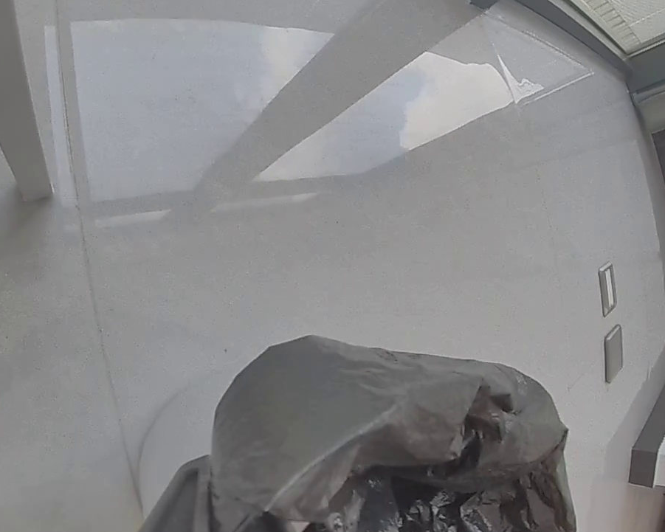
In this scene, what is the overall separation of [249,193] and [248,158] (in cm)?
3.8

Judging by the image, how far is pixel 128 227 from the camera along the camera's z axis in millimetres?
295

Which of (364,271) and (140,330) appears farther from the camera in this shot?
(364,271)

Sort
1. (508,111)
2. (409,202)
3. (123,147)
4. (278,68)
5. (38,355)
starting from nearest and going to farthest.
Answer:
(38,355), (123,147), (278,68), (409,202), (508,111)

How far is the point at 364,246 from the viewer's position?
450mm

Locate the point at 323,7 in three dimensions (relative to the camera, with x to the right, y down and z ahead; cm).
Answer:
(0.8, -35.1, 47.0)

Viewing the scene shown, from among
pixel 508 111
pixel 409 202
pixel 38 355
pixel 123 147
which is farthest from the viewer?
pixel 508 111

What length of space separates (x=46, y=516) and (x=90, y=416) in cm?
10.3

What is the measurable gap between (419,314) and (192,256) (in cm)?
29.6

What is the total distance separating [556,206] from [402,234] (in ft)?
1.623

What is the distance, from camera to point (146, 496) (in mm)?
278

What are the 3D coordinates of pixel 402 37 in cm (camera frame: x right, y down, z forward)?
(12.7, -34.9, 55.8)

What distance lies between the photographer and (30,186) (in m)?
0.221

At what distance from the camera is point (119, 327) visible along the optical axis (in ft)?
0.927

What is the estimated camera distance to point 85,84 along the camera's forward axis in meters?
0.280

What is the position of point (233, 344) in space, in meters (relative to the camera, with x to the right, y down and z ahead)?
(-0.089, 0.074, 0.343)

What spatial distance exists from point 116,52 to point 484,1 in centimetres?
77.9

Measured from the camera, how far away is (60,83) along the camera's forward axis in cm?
26.6

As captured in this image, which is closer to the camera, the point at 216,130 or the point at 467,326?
the point at 216,130

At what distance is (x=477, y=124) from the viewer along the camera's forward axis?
0.639 meters

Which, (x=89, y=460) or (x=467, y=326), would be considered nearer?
(x=89, y=460)

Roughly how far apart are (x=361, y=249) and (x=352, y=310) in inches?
2.77

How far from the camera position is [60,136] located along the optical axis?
26.4 centimetres
